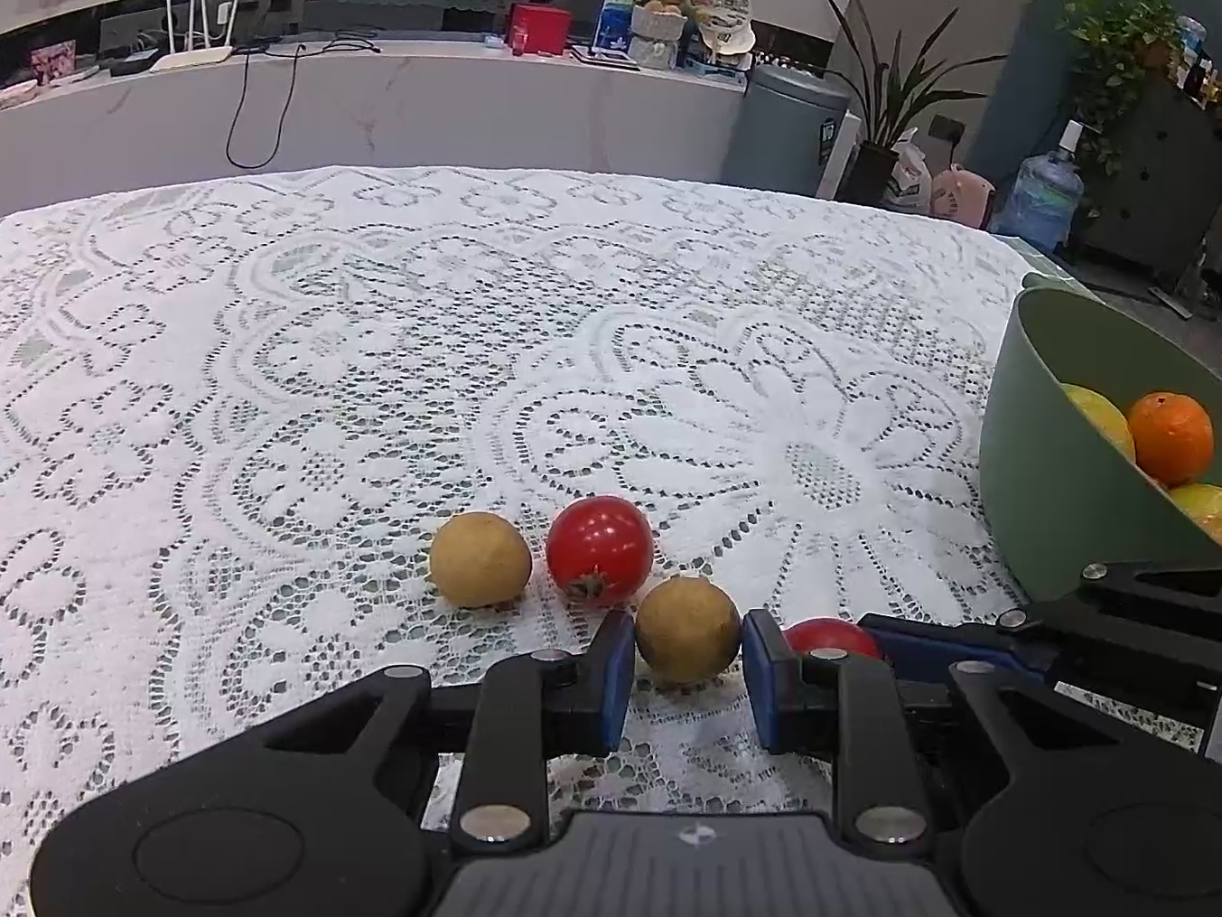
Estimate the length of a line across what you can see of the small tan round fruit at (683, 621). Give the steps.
Physical span ≈ 2.6 cm
Edge pixels: (663, 580), (712, 678)
Apparent span = √((712 - 663)² + (678 - 580)²) = 110 px
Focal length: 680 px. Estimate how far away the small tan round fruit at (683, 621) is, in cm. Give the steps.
Distance = focal length · physical span / apparent span = 680 · 2.6 / 110 = 16.1 cm
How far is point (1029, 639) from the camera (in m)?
0.15
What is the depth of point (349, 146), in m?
1.28
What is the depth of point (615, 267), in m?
0.35
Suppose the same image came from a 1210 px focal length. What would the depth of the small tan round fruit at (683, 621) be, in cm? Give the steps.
Distance = focal length · physical span / apparent span = 1210 · 2.6 / 110 = 28.6 cm
